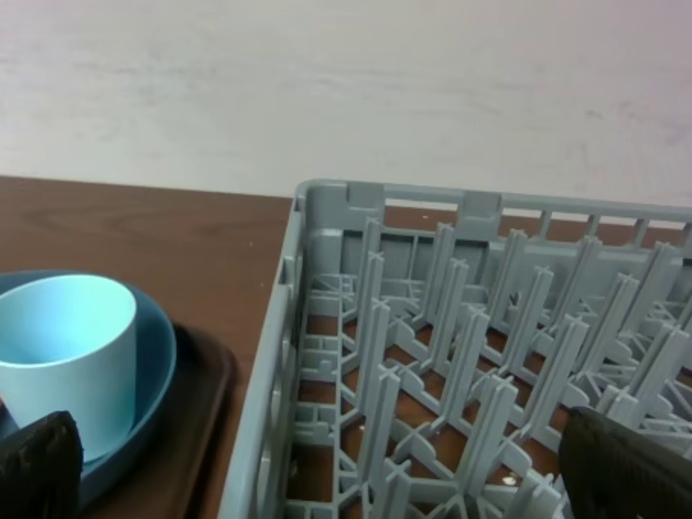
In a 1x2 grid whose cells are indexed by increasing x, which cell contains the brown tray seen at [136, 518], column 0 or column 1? Column 0.
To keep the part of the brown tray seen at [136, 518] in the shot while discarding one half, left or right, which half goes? Right.
